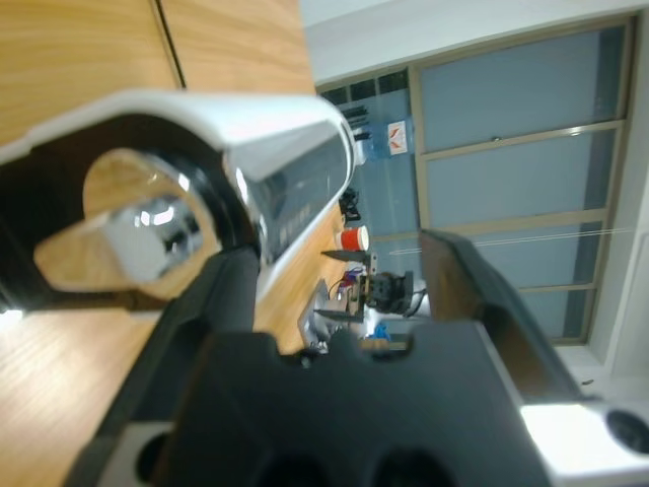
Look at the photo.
Going straight from the surface at 421,95 to the surface at 198,195 covers 2521 millimeters.
The 3D distance between the surface at 361,89 and the surface at 284,19 comes to 1823 millimeters.
Comparing the surface at 303,288 with the surface at 421,95, the nearer to the camera is the surface at 303,288.
Of the two, the surface at 284,19 and the surface at 361,89, the one nearest the camera is the surface at 284,19.
